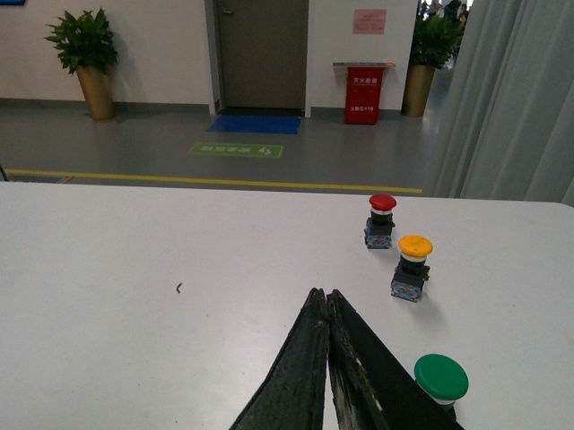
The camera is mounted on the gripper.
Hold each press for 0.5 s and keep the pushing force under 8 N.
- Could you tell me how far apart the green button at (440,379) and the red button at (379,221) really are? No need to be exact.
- 11 inches
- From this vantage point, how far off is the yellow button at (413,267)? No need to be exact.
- 16 inches
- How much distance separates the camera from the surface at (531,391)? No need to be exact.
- 13 inches
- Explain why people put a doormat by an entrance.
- A doormat catches dirt and water from people's soles so the floor inside stays cleaner.
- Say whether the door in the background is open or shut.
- Shut
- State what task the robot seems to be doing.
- The robot seems to be getting ready to press one of the coloured buttons on the table.
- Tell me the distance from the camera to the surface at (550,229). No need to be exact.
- 22 inches
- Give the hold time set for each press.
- 0.5 s
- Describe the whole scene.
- A dark pointed gripper reaches over a white table that holds three buttons with red, orange-yellow and green tops. Behind the table is a grey floor with a blue mat, a green floor sign and yellow lines. Potted plants, a door and a red box stand along the far side of the room.
